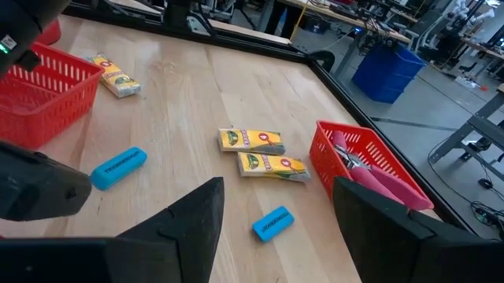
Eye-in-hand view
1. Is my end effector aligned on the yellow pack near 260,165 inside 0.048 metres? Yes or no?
No.
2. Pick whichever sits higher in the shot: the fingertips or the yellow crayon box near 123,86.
The yellow crayon box near 123,86.
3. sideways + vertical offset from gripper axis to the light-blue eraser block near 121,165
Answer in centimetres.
Left 15 centimetres, down 6 centimetres.
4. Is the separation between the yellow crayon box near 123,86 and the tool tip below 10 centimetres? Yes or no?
No.
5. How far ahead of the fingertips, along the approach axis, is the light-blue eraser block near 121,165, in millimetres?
Roughly 145 millimetres.
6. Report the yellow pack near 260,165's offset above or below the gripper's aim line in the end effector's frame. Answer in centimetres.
Down 8 centimetres.
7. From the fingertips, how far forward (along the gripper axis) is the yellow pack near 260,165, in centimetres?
Roughly 20 centimetres.
